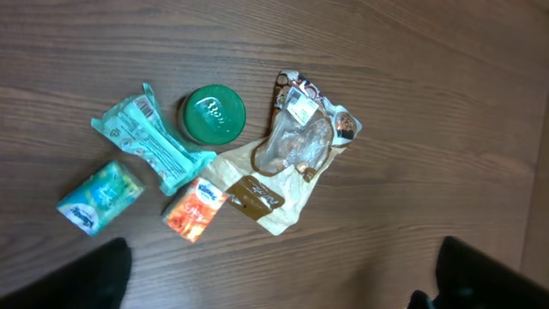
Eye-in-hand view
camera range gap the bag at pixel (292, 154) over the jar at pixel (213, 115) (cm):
10
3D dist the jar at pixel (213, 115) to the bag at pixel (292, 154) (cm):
14
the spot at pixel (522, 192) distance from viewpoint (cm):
73
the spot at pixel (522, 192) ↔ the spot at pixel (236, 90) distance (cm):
81
